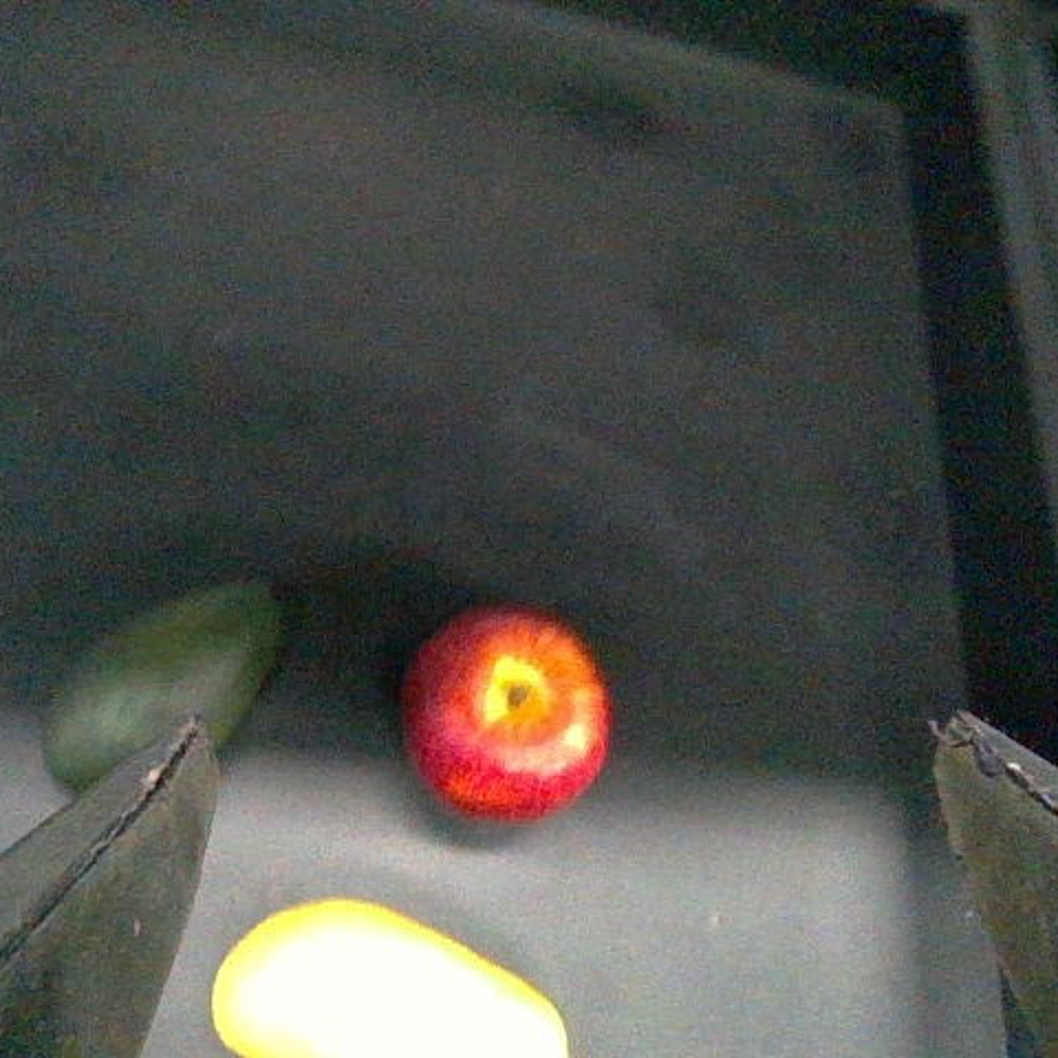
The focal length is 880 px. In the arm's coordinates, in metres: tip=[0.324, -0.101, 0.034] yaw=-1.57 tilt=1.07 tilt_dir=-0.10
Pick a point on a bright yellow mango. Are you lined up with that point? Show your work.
Bright yellow mango: at (338, 979)
Where the gripper would land, going straight down: (378, 951)
Offset right in the image ≈ -0.012 m
Offset up in the image ≈ -0.009 m
Image right, in the arm's axes = (cos(yaw), sin(yaw)) = (cos(-1.57), sin(-1.57)) = (0.001, -1.000)
Image up, in the arm's axes = (-sin(yaw), cos(yaw)) = (1.000, 0.001)
Move = offset right × image right + offset up × image up = -0.012 × (0.001, -1.000) + (-0.009) × (1.000, 0.001) = (-0.009, 0.012) m
New position = tip + move = (0.324, -0.101) + (-0.009, 0.012) = (0.315, -0.089) m
Distance to move = √((-0.009)² + 0.012²) = 0.015 m
Lined up (within 0.02 m)? 0.015 < 0.02, so yes
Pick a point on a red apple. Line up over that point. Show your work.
Red apple: at (503, 688)
Where the gripper would land, going straight down: (378, 951)
Offset right in the image ≈ 0.038 m
Offset up in the image ≈ 0.089 m
Image right, in the arm's axes = (cos(yaw), sin(yaw)) = (cos(-1.57), sin(-1.57)) = (0.001, -1.000)
Image up, in the arm's axes = (-sin(yaw), cos(yaw)) = (1.000, 0.001)
Move = offset right × image right + offset up × image up = 0.038 × (0.001, -1.000) + 0.089 × (1.000, 0.001) = (0.089, -0.038) m
New position = tip + move = (0.324, -0.101) + (0.089, -0.038) = (0.413, -0.139) m
Distance to move = √(0.089² + (-0.038)²) = 0.097 m
Lined up before moving (within 0.02 m)? 0.097 ≥ 0.02, so no
